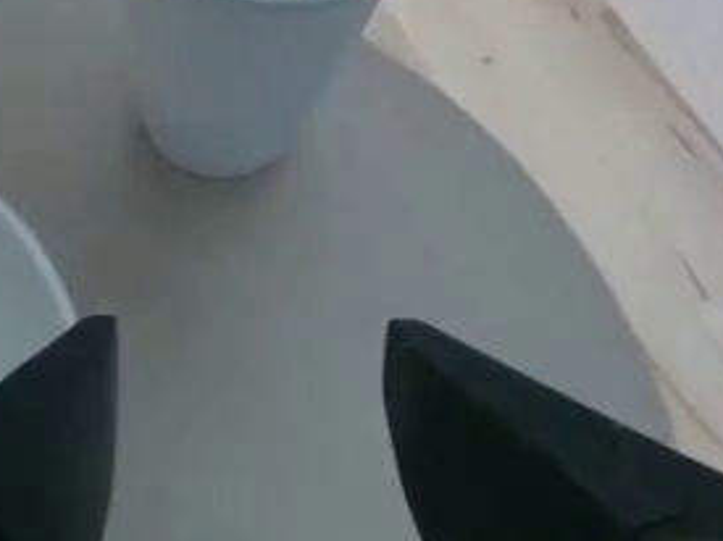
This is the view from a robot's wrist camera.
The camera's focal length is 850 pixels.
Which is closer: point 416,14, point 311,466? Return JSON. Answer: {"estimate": "point 311,466"}
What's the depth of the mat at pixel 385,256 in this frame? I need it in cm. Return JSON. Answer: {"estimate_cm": 28.7}
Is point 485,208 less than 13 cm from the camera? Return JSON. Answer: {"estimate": false}
